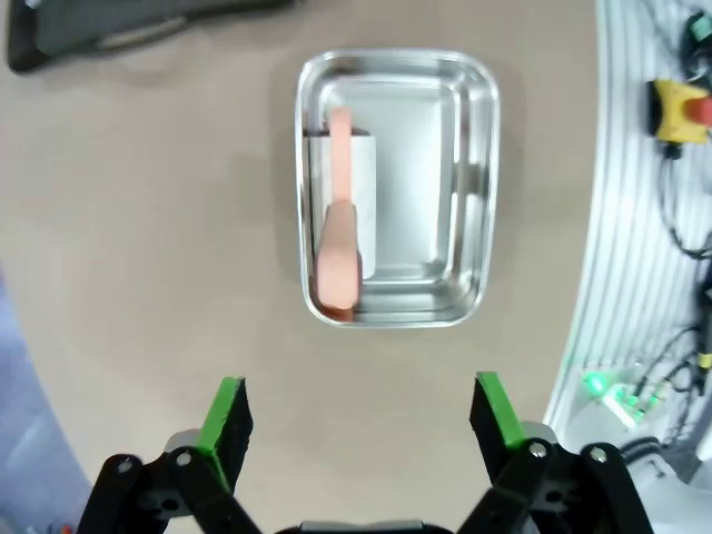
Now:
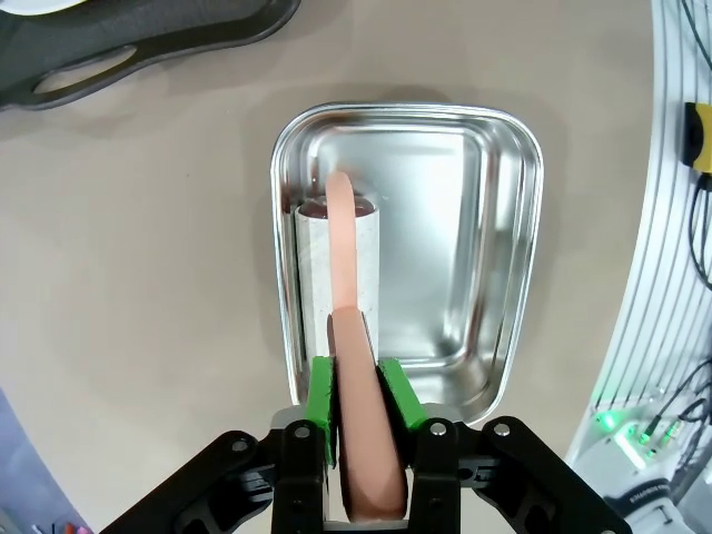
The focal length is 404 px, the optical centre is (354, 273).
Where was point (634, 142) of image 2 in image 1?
[585, 96]
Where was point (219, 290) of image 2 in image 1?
[242, 216]
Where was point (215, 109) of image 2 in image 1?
[247, 67]
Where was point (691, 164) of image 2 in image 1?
[654, 134]
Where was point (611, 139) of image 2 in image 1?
[564, 93]
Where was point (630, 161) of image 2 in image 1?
[582, 111]
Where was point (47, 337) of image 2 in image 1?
[76, 273]
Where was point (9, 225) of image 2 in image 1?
[52, 168]
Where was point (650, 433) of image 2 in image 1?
[637, 395]
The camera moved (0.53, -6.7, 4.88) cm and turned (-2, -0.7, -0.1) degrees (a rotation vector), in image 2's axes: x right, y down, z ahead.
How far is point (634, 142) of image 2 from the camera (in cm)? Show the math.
In image 1: (585, 96)
Lens distortion: too large to triangulate
Depth by eye ≈ 21.7 cm
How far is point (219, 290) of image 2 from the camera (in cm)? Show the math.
In image 1: (242, 216)
Lens distortion: small
Corrected for the turn = (242, 216) rotated by (2, 0.7, 0.1) degrees = (247, 202)
Disparity in y = 202 - 290 = -88 px
Pixels from centre = 202 - 273 = -71 px
Depth = (focal length · move down - pixels from centre · move ahead) / disparity = (404 · (-6.7) - (-71) · 4.88) / (-88) = (-2706.8 - (-346.48)) / (-88) = -2360.32 / (-88) = 26.8 cm
